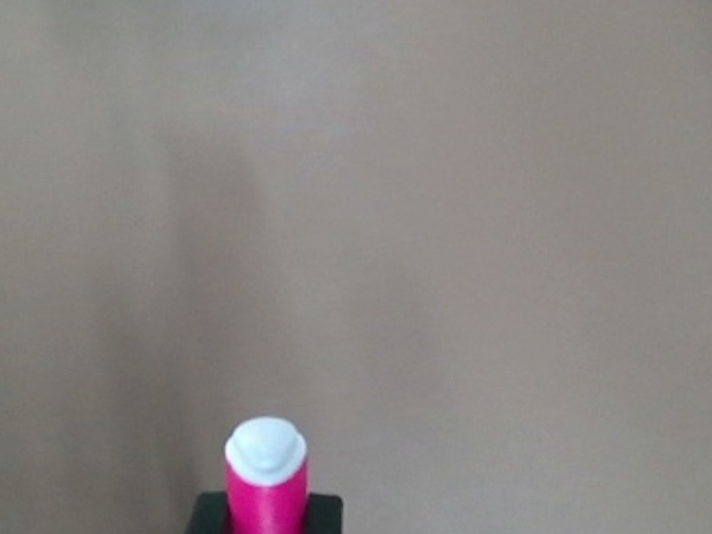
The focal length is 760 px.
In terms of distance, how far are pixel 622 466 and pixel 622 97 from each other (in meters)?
0.237

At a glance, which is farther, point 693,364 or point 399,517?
point 693,364

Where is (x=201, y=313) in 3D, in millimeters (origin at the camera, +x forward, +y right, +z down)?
(435, -90, 27)

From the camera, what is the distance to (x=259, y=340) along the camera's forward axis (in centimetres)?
43.2

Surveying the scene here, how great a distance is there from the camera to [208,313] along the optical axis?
17.12 inches

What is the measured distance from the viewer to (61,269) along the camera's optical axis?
1.435ft

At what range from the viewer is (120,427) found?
409 mm

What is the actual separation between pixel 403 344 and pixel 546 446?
9.6cm

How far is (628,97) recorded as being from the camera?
0.505 m

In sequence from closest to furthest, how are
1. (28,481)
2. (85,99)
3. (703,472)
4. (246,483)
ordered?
(246,483) < (28,481) < (703,472) < (85,99)

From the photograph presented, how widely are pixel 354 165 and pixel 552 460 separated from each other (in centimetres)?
20.8

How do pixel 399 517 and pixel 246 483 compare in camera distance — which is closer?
pixel 246 483

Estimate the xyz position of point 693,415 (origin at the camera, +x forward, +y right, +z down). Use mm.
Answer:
(434, 189, 84)

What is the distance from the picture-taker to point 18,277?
43.3 cm

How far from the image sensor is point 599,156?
0.488 meters

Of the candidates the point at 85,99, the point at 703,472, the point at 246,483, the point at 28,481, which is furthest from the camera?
the point at 85,99

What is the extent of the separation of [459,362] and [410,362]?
28 mm

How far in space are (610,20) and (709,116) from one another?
0.093 meters

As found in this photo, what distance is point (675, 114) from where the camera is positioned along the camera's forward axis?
1.647ft

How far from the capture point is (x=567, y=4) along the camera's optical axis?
0.528m

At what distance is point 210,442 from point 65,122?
222mm

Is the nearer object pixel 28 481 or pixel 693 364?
pixel 28 481

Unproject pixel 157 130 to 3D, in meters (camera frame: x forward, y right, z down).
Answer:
(0.473, -0.125, -0.086)
